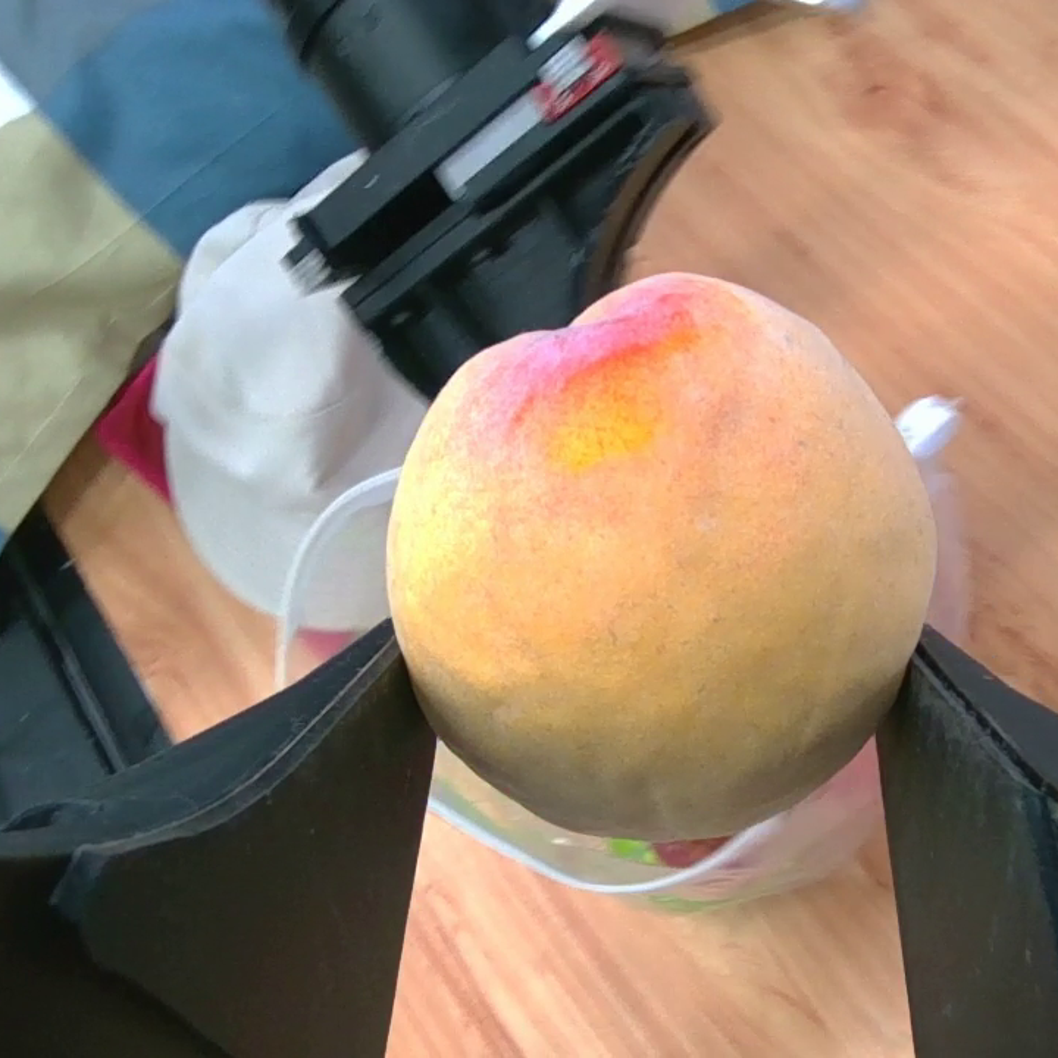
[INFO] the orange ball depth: 10.0 cm
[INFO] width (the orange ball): 6.7 cm
